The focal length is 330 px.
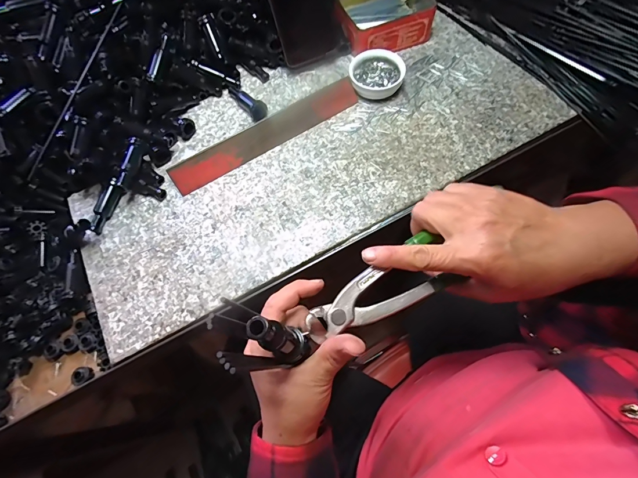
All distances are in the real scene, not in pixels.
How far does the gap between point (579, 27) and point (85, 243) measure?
66.6 cm

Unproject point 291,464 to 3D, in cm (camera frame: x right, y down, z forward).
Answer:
(-2.0, 16.6, 24.6)

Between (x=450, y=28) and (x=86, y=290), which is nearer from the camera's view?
(x=86, y=290)

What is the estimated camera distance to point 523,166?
74.6 cm

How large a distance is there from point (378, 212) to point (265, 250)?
0.445 ft

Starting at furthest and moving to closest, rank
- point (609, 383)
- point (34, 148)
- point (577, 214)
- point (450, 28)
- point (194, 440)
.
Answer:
point (194, 440), point (450, 28), point (34, 148), point (577, 214), point (609, 383)

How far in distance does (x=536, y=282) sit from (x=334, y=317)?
0.472ft

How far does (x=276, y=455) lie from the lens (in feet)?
0.81

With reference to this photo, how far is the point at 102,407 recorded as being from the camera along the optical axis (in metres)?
0.89

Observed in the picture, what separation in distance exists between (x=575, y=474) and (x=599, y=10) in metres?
0.52

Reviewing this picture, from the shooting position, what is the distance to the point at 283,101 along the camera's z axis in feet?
1.53

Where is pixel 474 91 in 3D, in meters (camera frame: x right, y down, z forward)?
(0.209, -0.198, 0.449)

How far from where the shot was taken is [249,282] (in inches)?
14.16

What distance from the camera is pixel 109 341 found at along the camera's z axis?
0.34 meters

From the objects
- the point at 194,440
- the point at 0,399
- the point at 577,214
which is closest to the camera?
the point at 577,214

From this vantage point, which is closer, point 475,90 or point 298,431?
point 298,431

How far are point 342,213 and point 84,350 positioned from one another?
318 millimetres

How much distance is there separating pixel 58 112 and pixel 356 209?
364mm

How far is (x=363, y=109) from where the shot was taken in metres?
0.45

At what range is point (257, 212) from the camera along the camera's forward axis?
394 mm

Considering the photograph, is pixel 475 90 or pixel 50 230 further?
pixel 475 90

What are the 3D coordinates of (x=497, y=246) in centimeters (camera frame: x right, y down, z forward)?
(12.2, 0.5, 22.8)

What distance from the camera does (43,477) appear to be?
828 mm
